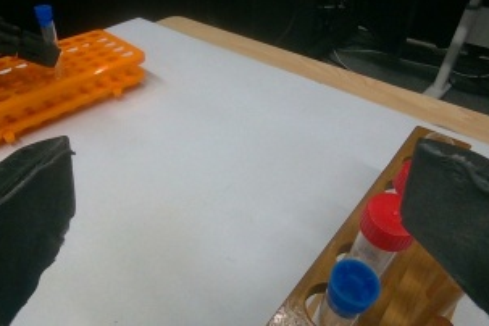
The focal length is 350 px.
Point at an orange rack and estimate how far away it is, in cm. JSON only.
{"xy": [4, 100], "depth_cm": 37.8}
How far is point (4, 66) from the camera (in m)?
0.436
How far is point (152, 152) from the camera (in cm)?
37.0
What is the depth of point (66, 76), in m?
0.408
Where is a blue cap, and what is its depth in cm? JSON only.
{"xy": [354, 281], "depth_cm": 12.3}
